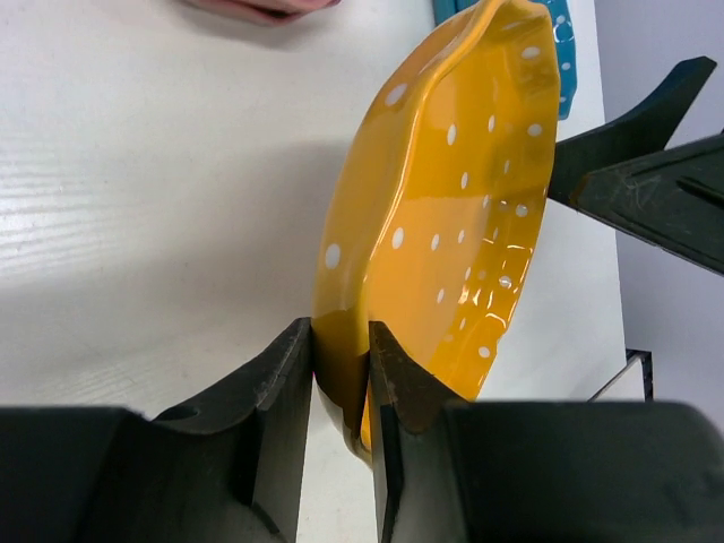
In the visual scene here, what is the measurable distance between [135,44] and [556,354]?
1.592 feet

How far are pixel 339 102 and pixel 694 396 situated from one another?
67.4 centimetres

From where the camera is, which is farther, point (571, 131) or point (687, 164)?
point (571, 131)

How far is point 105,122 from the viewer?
0.213 metres

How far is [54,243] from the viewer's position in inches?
7.87

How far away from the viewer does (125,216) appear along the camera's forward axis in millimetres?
218

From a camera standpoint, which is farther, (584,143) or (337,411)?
(584,143)

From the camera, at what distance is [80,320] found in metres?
0.207

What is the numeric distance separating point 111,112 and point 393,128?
168mm

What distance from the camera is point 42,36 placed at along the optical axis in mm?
196

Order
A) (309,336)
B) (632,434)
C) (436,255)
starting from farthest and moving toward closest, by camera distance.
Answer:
(436,255) > (309,336) > (632,434)

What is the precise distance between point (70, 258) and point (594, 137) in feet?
0.914

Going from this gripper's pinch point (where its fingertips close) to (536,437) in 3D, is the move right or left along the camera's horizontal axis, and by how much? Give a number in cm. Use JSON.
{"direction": "right", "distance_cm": 1.9}

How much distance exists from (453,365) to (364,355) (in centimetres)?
13.8

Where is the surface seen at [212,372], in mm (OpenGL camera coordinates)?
(-81, -53, -247)

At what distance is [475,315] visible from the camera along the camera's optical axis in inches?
10.12

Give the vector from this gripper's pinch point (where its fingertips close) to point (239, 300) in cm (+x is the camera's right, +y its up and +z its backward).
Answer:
(-6.3, 0.4, -10.8)

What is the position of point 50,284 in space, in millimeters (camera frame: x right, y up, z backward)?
(-139, -3, -199)

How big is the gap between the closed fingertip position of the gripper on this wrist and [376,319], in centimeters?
2.3

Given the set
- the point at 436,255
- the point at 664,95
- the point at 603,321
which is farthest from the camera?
the point at 603,321

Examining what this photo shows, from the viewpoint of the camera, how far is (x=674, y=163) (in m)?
0.155

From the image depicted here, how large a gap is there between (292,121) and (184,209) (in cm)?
9.2

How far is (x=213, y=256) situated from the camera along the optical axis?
0.812 ft

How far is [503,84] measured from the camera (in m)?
0.196

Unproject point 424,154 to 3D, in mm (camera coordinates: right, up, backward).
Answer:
(26, 48, -171)

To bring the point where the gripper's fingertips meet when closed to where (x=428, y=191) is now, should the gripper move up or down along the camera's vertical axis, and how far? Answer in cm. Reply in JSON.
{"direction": "up", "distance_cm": 5.3}

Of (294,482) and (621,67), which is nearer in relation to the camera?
(294,482)
